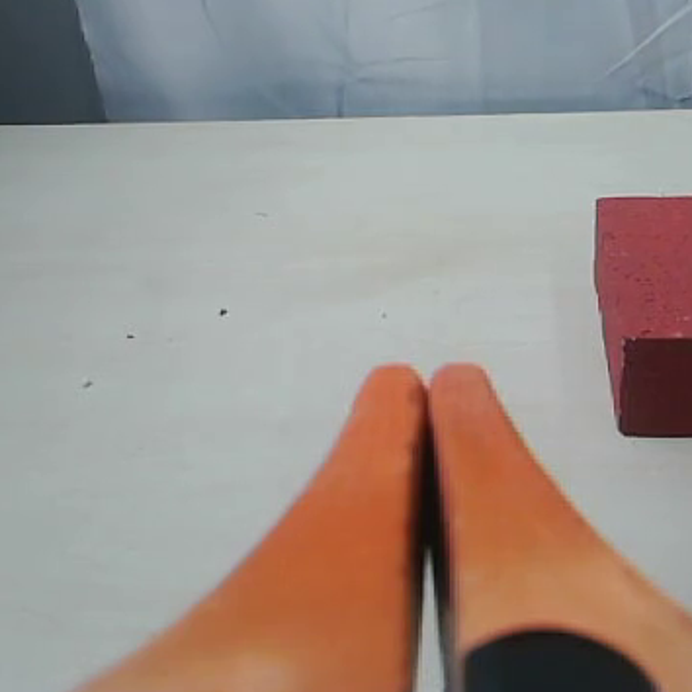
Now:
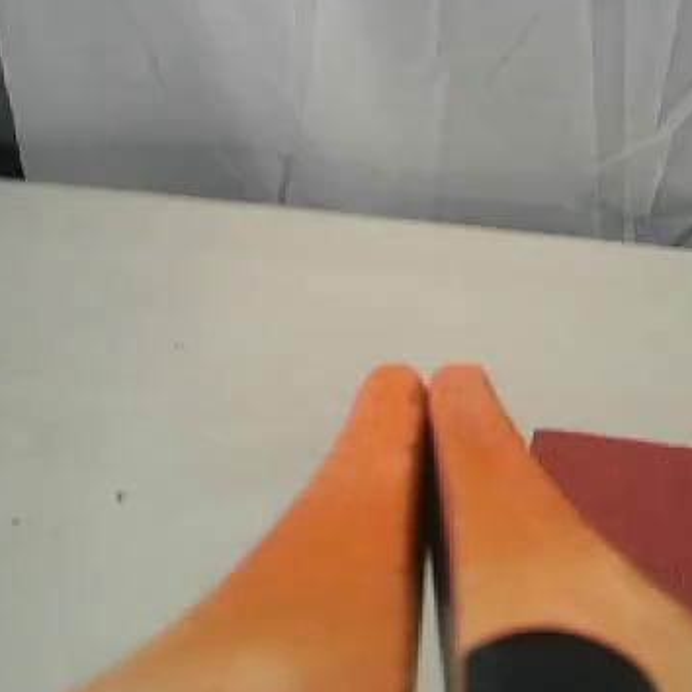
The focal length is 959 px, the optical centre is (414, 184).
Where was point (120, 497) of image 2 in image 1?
[215, 315]
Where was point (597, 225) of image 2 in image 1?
[643, 106]
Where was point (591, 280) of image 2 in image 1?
[640, 135]
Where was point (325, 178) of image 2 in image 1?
[377, 98]
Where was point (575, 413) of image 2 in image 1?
hidden
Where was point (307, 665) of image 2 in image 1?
on the gripper
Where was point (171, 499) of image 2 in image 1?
[262, 311]
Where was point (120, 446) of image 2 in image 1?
[211, 281]
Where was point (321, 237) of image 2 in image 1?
[378, 134]
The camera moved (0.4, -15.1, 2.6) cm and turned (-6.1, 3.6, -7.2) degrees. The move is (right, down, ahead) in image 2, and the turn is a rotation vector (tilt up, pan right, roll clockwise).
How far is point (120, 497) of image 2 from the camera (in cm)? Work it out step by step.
Same point in image 1: (215, 315)
Lens distortion: small
Corrected for the turn = (215, 315) rotated by (6.1, -3.6, 7.2) degrees = (144, 184)
Parallax in y = 184 − 497 = -313 px
Pixels from centre = 184 − 184 = 0 px
Depth = (focal length × move down − pixels from centre × move ahead) ÷ parallax = (959 × (-15.1) − 0 × 2.6) ÷ (-313) = (-14480.9 − 0) ÷ (-313) = -14480.9 ÷ (-313) = 46.3 cm
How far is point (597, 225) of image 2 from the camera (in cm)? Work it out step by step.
Same point in image 1: (643, 106)
Lens distortion: small
Corrected for the turn = (643, 106) rotated by (6.1, -3.6, 7.2) degrees = (597, 30)
Parallax in y = 30 − 225 = -195 px
Pixels from centre = 30 − 184 = -154 px
Depth = (focal length × move down − pixels from centre × move ahead) ÷ parallax = (959 × (-15.1) − (-154) × 2.6) ÷ (-195) = (-14480.9 − (-400.4)) ÷ (-195) = -14080.5 ÷ (-195) = 72.2 cm
